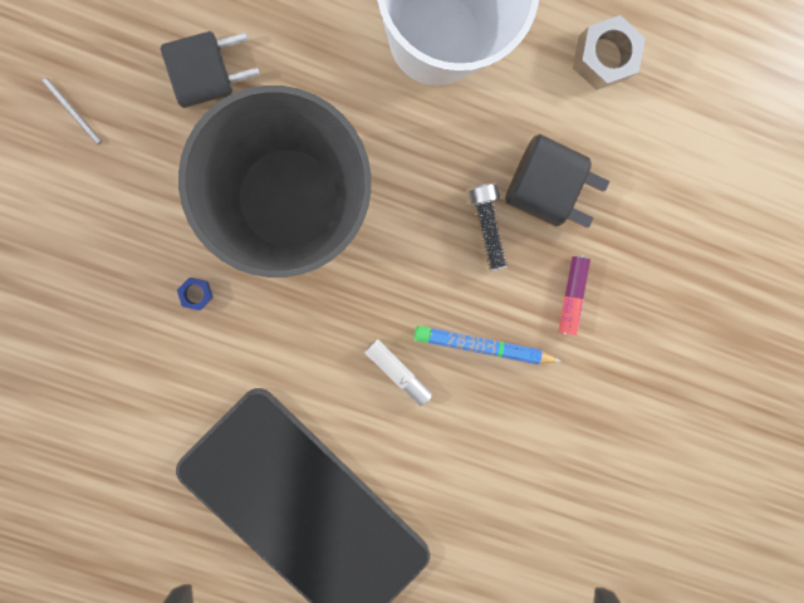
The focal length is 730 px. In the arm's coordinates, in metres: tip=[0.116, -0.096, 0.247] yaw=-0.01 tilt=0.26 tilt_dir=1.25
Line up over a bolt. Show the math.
Bolt: at (488, 221)
Where the gripper would land: (353, 360)
Offset right in the picture: about 0.072 m
Offset up in the picture: about 0.078 m
Picture right, in the arm's axes = (cos(yaw), sin(yaw)) = (cos(-0.01), sin(-0.01)) = (1.000, -0.010)
Picture up, in the arm's axes = (-sin(yaw), cos(yaw)) = (0.010, 1.000)
Move = offset right * picture right + offset up * picture up = 0.072 * (1.000, -0.010) + 0.078 * (0.010, 1.000) = (0.073, 0.077) m
New position = tip + move = (0.116, -0.096) + (0.073, 0.077) = (0.189, -0.019) m
Distance to move = sqrt(0.073^2 + 0.077^2) = 0.106 m
Lined up before the move (within 0.02 m)? 0.106 >= 0.02, so no
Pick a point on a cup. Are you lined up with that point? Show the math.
Cup: at (274, 181)
Where the gripper would land: (353, 360)
Offset right in the picture: about -0.044 m
Offset up in the picture: about 0.099 m
Picture right, in the arm's axes = (cos(yaw), sin(yaw)) = (cos(-0.01), sin(-0.01)) = (1.000, -0.010)
Picture up, in the arm's axes = (-sin(yaw), cos(yaw)) = (0.010, 1.000)
Move = offset right * picture right + offset up * picture up = -0.044 * (1.000, -0.010) + 0.099 * (0.010, 1.000) = (-0.043, 0.099) m
New position = tip + move = (0.116, -0.096) + (-0.043, 0.099) = (0.073, 0.003) m
Distance to move = sqrt((-0.043)^2 + 0.099^2) = 0.108 m
Lined up (within 0.02 m)? 0.108 >= 0.02, so no
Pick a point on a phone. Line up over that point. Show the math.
Phone: at (300, 505)
Where the gripper would land: (353, 360)
Offset right in the picture: about -0.028 m
Offset up in the picture: about -0.079 m
Picture right, in the arm's axes = (cos(yaw), sin(yaw)) = (cos(-0.01), sin(-0.01)) = (1.000, -0.010)
Picture up, in the arm's axes = (-sin(yaw), cos(yaw)) = (0.010, 1.000)
Move = offset right * picture right + offset up * picture up = -0.028 * (1.000, -0.010) + (-0.079) * (0.010, 1.000) = (-0.029, -0.079) m
New position = tip + move = (0.116, -0.096) + (-0.029, -0.079) = (0.087, -0.175) m
Distance to move = sqrt((-0.029)^2 + (-0.079)^2) = 0.084 m
Lined up before the move (within 0.02 m)? 0.084 >= 0.02, so no
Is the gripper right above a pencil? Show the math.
Pencil: at (481, 346)
Where the gripper would land: (353, 360)
Offset right in the picture: about 0.071 m
Offset up in the picture: about 0.009 m
Picture right, in the arm's axes = (cos(yaw), sin(yaw)) = (cos(-0.01), sin(-0.01)) = (1.000, -0.010)
Picture up, in the arm's axes = (-sin(yaw), cos(yaw)) = (0.010, 1.000)
Move = offset right * picture right + offset up * picture up = 0.071 * (1.000, -0.010) + 0.009 * (0.010, 1.000) = (0.071, 0.008) m
New position = tip + move = (0.116, -0.096) + (0.071, 0.008) = (0.187, -0.088) m
Distance to move = sqrt(0.071^2 + 0.008^2) = 0.071 m
Lined up (within 0.02 m)? 0.071 >= 0.02, so no
